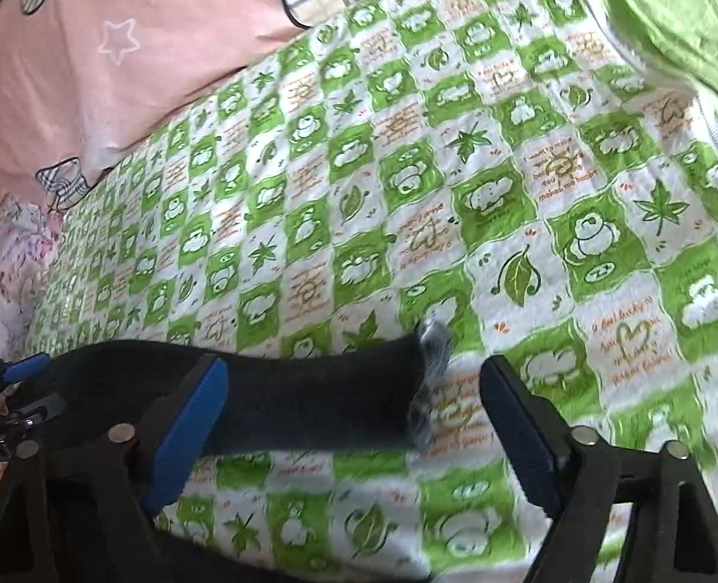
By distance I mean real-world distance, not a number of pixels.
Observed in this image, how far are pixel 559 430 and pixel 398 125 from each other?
213 millimetres

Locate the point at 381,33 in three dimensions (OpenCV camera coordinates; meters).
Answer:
(0.020, -0.218, 0.255)

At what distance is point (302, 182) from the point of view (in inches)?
10.29

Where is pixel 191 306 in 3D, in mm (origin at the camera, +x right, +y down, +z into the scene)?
(-133, 13, 270)

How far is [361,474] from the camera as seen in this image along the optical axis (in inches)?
5.87

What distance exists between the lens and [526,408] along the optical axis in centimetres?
8.6

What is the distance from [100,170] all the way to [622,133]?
591 mm

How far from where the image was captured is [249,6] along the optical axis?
10.84 inches

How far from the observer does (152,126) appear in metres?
0.366

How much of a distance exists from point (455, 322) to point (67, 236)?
24.75 inches

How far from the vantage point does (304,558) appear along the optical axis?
13.8cm

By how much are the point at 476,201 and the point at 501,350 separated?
0.260 feet

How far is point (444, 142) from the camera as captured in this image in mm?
203

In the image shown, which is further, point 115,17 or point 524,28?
point 115,17

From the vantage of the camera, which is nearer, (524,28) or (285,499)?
(285,499)

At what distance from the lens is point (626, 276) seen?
0.404 ft

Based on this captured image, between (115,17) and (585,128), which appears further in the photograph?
(115,17)

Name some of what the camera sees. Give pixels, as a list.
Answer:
- plain green sheet (715, 21)
